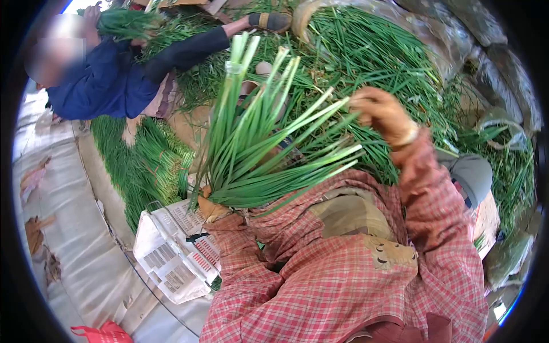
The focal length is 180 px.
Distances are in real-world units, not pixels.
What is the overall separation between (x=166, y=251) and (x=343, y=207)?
1.232 meters

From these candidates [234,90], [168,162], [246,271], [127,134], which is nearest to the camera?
[234,90]

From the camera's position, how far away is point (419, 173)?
219mm

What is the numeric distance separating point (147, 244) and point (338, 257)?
112.9cm

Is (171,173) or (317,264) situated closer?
(317,264)

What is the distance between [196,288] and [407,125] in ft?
4.136

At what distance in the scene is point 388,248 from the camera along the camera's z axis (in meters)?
0.200

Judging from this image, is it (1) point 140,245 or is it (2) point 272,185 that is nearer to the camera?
(2) point 272,185

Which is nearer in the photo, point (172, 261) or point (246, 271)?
point (246, 271)

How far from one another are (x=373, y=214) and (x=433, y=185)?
0.403 feet

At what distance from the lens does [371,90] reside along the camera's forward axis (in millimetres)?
231

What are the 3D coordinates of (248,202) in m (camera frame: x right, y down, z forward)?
(-0.063, 0.060, 0.338)

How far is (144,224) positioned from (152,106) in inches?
22.33

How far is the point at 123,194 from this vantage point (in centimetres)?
101.3

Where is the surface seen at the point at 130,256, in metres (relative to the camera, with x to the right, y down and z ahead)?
(-1.188, 0.666, 0.882)

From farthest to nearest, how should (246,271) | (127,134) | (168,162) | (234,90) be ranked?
(127,134), (168,162), (246,271), (234,90)

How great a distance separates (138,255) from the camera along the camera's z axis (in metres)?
0.752

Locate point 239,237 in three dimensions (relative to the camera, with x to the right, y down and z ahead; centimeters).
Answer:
(-8.9, 13.9, 34.9)

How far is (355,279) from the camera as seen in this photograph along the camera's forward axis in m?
0.169

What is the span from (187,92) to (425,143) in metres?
0.963

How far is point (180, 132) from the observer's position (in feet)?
2.753

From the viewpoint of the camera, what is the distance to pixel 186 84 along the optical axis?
69.8 centimetres

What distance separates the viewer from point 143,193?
0.902 m
